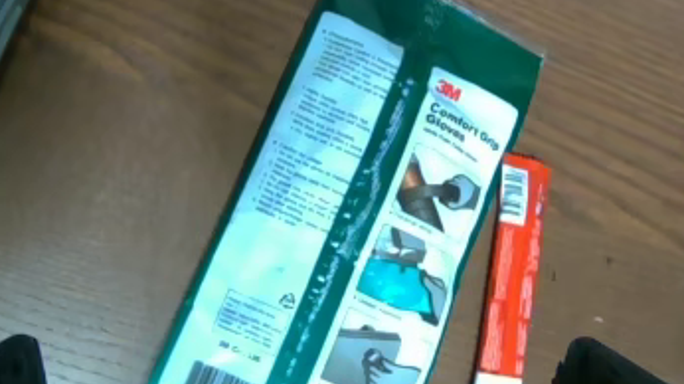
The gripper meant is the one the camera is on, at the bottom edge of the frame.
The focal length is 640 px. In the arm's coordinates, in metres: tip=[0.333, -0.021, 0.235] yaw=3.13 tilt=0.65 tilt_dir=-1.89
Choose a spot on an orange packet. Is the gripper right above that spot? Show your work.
Orange packet: at (524, 175)
Going straight down, the gripper lands at: (185, 281)
Error right in the picture ≈ 0.192 m
Error up in the picture ≈ 0.060 m
Picture right, in the arm's axes = (cos(yaw), sin(yaw)) = (cos(3.13), sin(3.13)) = (-1.000, 0.012)
Picture up, in the arm's axes = (-sin(yaw), cos(yaw)) = (-0.012, -1.000)
Move = error right × picture right + error up × picture up = 0.192 × (-1.000, 0.012) + 0.060 × (-0.012, -1.000) = (-0.193, -0.058) m
Goal = tip + move = (0.333, -0.021) + (-0.193, -0.058) = (0.140, -0.079) m
Distance to move = √((-0.193)² + (-0.058)²) = 0.202 m
Lined up (within 0.02 m)? 0.202 ≥ 0.02, so no
